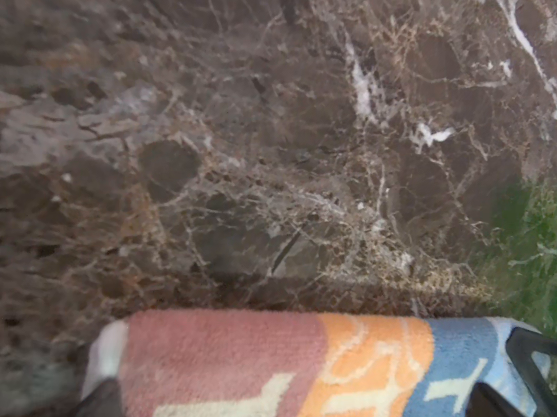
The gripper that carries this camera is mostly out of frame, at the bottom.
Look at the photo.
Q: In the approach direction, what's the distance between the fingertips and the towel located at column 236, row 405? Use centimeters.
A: 1.2
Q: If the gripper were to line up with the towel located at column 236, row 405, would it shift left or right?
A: left
